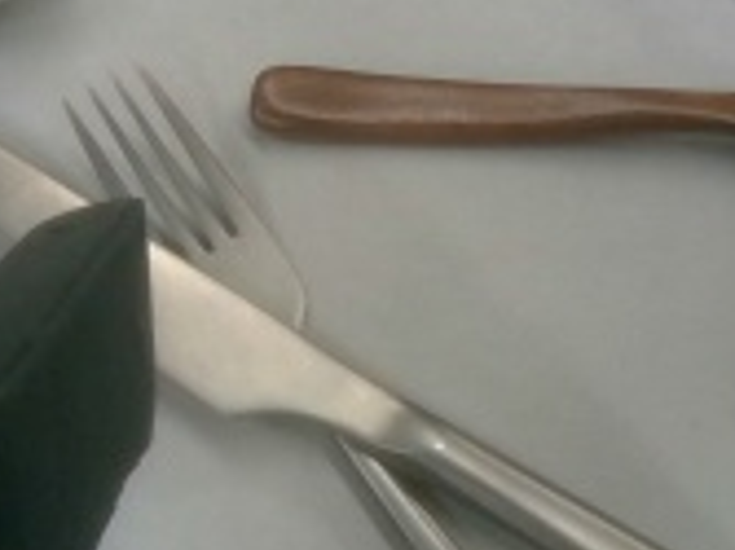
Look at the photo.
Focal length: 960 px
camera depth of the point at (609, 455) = 17.9 cm
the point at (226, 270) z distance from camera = 19.4 cm
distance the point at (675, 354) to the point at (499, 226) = 4.2 cm
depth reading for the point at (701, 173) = 20.0 cm
